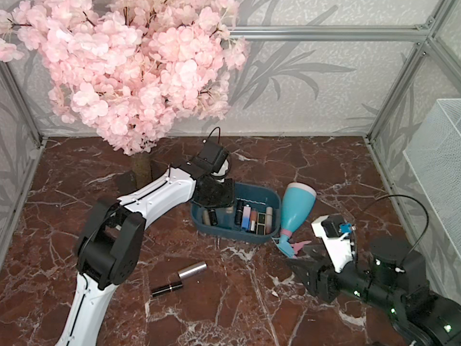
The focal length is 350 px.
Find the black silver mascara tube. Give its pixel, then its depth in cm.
(171, 287), 87.5 cm
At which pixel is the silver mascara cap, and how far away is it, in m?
(198, 268), 0.910 m
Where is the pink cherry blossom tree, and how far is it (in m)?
(134, 58), 0.680 m
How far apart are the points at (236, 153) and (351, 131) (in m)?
0.437
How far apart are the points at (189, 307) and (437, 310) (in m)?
0.526
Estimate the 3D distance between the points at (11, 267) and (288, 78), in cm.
96.6
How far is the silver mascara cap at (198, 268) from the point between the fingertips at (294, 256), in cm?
29.0
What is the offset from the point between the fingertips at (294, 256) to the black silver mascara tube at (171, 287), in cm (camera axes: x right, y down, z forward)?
-25.5, 12.1, 17.1
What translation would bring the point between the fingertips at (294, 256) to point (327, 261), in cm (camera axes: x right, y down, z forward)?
2.7, -1.6, -9.9
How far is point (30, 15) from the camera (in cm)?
61.6
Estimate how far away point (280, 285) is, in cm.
90.0
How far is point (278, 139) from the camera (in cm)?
122.8
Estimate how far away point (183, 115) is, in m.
0.777
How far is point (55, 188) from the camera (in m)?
1.096
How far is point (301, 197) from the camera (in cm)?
99.1
